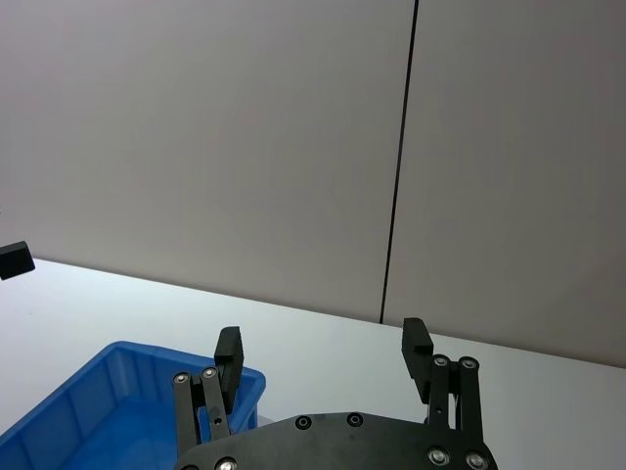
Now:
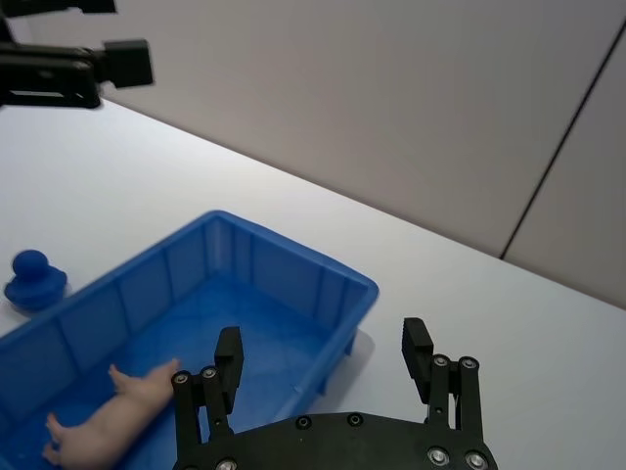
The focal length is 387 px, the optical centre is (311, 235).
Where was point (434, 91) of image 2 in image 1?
[290, 202]
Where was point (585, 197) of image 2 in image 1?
[419, 260]
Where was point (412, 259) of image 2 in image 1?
[305, 341]
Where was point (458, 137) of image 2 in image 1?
[318, 233]
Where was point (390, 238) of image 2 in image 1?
[285, 327]
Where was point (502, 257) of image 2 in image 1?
[380, 320]
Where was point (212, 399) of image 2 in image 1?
on the gripper
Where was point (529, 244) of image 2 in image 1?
[395, 305]
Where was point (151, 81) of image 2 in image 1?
[33, 267]
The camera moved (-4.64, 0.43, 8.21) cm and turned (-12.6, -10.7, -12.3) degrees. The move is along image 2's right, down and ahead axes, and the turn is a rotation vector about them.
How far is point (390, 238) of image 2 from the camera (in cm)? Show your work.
In image 1: (285, 327)
Lens distortion: small
Without the rotation = (285, 327) rotated by (12.6, 10.7, 12.3) degrees = (347, 241)
Disparity in x = 347 − 390 = -43 px
Pixels from centre = 347 − 311 = 36 px
Depth = (focal length × move right − pixels from centre × move ahead) / disparity = (387 × (-4.64) − 36 × 8.21) / (-43) = (-1795.68 − 295.56) / (-43) = -2091.24 / (-43) = 48.6 cm
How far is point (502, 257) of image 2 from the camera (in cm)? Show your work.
In image 1: (380, 320)
Lens distortion: small
Without the rotation = (380, 320) rotated by (12.6, 10.7, 12.3) degrees = (443, 257)
Disparity in x = 443 − 502 = -59 px
Pixels from centre = 443 − 311 = 132 px
Depth = (focal length × move right − pixels from centre × move ahead) / disparity = (387 × (-4.64) − 132 × 8.21) / (-59) = (-1795.68 − 1083.72) / (-59) = -2879.4 / (-59) = 48.8 cm
